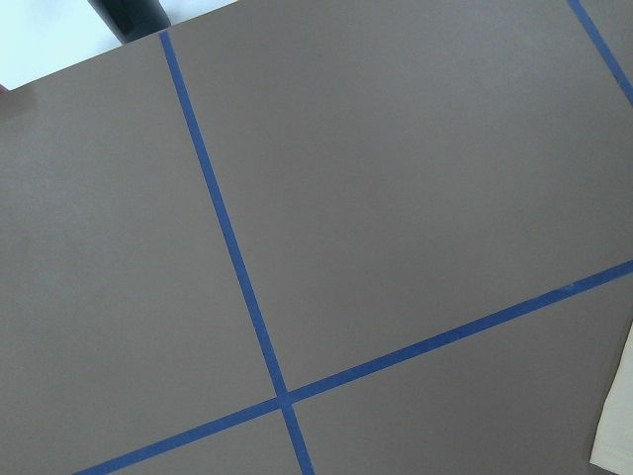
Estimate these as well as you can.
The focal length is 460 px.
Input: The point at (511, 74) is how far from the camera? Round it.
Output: ~18 inches
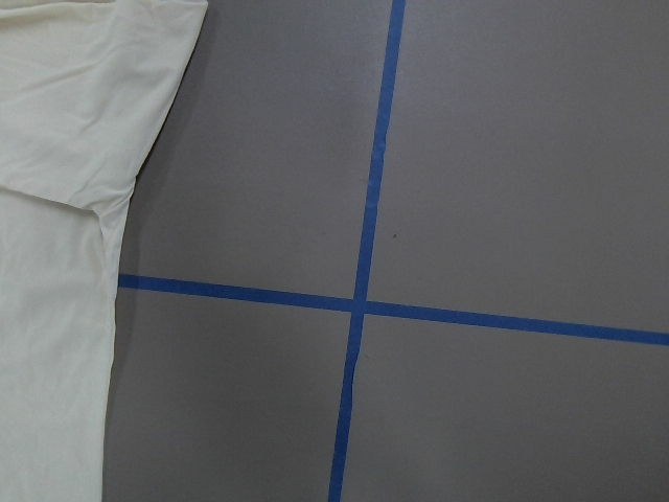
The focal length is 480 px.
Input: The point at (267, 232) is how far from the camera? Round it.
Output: ~14 inches
